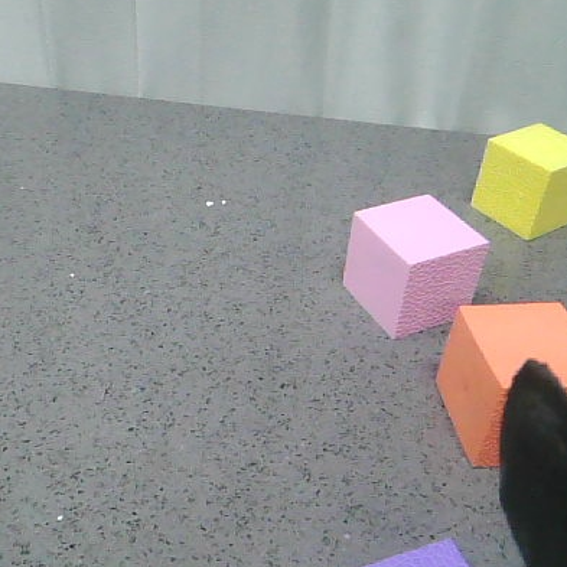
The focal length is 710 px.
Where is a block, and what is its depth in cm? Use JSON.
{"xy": [540, 172], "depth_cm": 51.5}
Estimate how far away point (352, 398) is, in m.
0.406
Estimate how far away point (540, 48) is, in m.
0.641
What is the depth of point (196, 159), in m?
0.622
